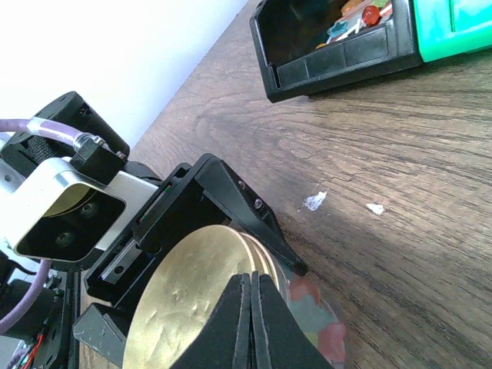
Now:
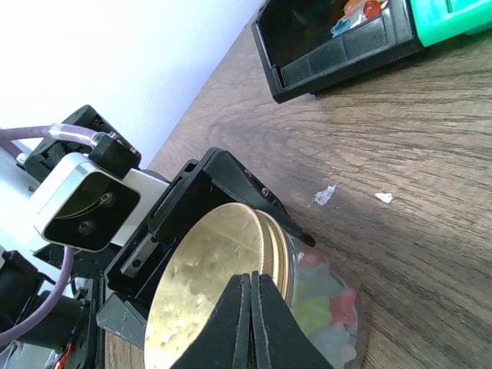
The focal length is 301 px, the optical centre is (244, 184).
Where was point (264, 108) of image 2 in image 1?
[254, 104]
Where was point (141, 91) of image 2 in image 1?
[125, 74]
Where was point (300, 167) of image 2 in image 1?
[291, 169]
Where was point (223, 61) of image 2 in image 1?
[212, 49]
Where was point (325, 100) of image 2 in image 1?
[319, 103]
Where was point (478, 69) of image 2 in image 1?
[473, 89]
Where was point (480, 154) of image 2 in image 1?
[471, 175]
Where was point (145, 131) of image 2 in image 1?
[128, 116]
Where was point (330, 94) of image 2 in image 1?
[324, 98]
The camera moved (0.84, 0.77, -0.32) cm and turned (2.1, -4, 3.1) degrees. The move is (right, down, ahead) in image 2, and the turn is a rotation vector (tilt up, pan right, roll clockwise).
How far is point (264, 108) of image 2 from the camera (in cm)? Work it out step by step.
Same point in image 1: (254, 104)
Lens distortion: small
Corrected for the turn = (254, 104) rotated by (-2.1, 4, -3.1) degrees = (271, 114)
Shift in x = 271 - 264 = 7 px, too small to triangulate
Depth by eye ≈ 33.2 cm
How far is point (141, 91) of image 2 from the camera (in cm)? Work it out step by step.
Same point in image 1: (125, 74)
Lens distortion: small
Corrected for the turn = (125, 74) rotated by (-2.1, 4, -3.1) degrees = (145, 95)
Shift in x = 145 - 141 = 4 px, too small to triangulate
Depth by eye ≈ 64.6 cm
